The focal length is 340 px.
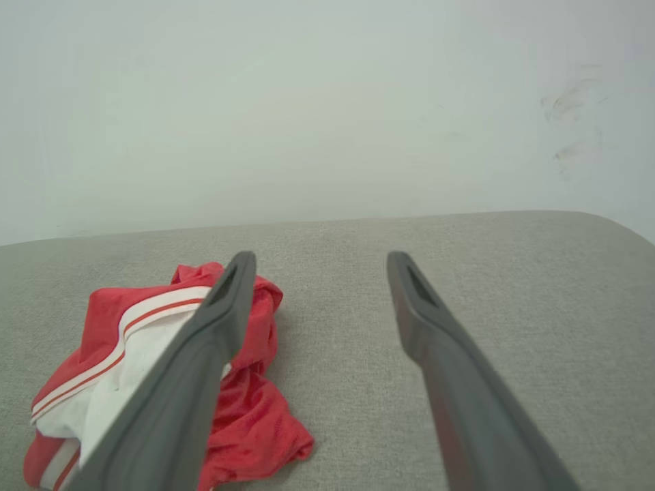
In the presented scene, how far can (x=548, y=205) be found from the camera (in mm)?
659

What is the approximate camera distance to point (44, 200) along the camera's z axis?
76.0cm

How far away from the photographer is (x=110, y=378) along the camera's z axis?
196mm

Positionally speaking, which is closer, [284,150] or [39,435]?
[39,435]

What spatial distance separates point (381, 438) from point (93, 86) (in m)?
0.77

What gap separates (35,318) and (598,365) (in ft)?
1.81

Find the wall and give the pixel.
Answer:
(291,102)

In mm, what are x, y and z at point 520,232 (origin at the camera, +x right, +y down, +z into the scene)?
(246, -17, 426)

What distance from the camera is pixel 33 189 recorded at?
0.75 meters

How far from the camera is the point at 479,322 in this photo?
297 mm

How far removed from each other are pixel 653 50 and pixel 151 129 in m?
0.89

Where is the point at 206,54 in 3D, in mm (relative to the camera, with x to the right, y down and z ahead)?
(-214, -339, 569)

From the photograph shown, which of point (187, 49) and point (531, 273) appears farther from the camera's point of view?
point (187, 49)

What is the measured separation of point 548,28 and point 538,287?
44.5cm

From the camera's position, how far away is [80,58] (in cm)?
58.7

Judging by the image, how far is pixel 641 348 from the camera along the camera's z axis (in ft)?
0.86

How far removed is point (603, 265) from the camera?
356 mm

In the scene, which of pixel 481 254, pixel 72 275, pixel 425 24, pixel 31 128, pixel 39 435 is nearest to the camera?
pixel 39 435
